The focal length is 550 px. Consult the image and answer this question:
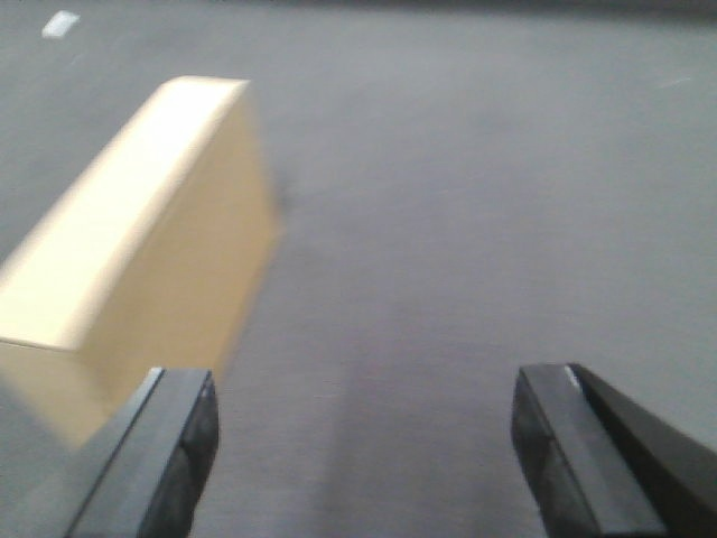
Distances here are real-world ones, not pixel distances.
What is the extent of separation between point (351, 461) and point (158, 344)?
147mm

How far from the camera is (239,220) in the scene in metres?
0.420

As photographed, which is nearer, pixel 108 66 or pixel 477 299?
pixel 477 299

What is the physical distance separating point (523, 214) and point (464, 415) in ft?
0.717

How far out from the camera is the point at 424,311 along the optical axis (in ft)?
1.485

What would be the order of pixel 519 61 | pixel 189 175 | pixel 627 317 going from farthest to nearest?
1. pixel 519 61
2. pixel 627 317
3. pixel 189 175

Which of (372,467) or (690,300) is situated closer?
(372,467)

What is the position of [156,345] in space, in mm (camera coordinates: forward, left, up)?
(324, 117, -56)

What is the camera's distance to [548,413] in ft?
0.318

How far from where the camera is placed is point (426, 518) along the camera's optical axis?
0.344m

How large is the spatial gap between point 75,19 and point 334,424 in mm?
758

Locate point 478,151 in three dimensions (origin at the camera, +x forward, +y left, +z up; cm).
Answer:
(59.3, -13.0, 10.6)

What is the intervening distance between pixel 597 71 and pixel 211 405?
0.716 m

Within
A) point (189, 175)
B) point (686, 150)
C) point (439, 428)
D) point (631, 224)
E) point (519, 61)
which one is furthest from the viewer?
point (519, 61)

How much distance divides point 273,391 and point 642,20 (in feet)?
2.371

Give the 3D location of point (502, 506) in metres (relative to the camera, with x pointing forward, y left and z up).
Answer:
(0.347, -0.090, -0.159)

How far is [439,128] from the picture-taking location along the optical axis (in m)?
0.626

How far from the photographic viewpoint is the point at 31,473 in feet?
1.222

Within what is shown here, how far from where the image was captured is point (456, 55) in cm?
73.8

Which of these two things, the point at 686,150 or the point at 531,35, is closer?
the point at 686,150

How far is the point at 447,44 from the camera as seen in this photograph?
0.758m

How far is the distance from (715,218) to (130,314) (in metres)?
0.499

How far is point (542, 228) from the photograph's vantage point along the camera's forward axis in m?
0.512
